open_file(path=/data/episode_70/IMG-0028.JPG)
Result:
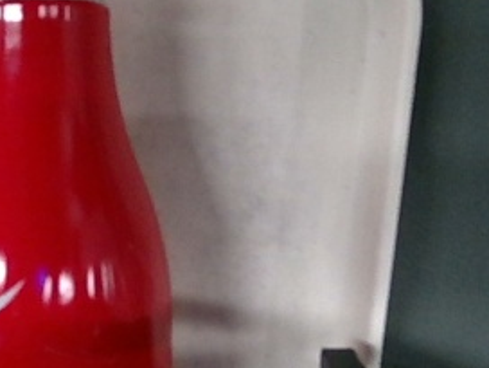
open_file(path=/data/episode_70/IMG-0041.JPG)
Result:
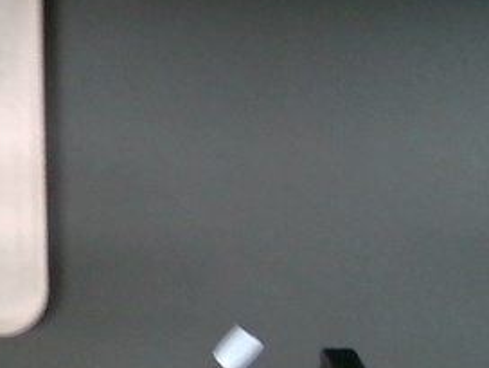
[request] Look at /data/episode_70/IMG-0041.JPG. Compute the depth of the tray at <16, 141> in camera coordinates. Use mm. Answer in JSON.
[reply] {"value_mm": 455}
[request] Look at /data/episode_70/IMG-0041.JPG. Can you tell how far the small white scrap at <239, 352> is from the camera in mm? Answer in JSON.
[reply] {"value_mm": 486}
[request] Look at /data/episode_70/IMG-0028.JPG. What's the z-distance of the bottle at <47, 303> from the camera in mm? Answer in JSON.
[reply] {"value_mm": 126}
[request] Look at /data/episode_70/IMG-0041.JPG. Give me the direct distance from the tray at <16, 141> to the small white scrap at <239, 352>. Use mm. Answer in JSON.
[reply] {"value_mm": 209}
